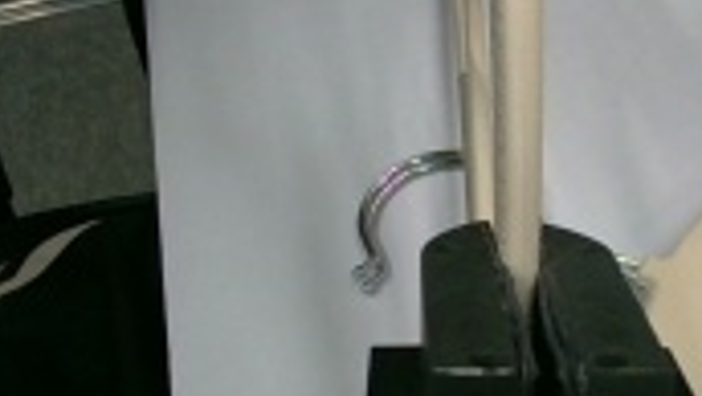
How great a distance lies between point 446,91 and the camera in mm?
270

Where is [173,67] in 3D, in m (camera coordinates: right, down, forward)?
(-0.056, -0.042, 0.293)

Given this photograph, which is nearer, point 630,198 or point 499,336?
point 499,336

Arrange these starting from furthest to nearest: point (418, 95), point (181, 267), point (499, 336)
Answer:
1. point (418, 95)
2. point (181, 267)
3. point (499, 336)

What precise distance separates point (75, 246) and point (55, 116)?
3.054 feet

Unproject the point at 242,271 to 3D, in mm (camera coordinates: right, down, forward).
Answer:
(-28, 20, 239)

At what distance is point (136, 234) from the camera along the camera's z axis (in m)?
0.380

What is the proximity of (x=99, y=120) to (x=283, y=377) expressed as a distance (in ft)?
3.547

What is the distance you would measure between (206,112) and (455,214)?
87 millimetres

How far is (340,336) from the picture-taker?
8.75 inches

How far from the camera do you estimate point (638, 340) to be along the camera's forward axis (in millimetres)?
78

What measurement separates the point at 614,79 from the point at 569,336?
0.650 feet

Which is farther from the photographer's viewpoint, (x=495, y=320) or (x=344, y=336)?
(x=344, y=336)

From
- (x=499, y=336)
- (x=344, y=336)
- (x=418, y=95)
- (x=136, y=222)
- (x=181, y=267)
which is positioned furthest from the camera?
(x=136, y=222)

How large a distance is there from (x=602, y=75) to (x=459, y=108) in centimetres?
4.6

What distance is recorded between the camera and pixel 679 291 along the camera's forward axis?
0.208 meters

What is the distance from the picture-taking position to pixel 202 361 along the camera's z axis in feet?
0.734

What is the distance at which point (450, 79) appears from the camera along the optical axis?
0.895ft

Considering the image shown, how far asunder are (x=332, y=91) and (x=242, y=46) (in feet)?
0.127

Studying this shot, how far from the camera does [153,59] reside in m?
0.298

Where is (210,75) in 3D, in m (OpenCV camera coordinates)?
(-0.044, -0.039, 0.289)

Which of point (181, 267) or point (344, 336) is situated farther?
point (181, 267)

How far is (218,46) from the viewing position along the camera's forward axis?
297 mm
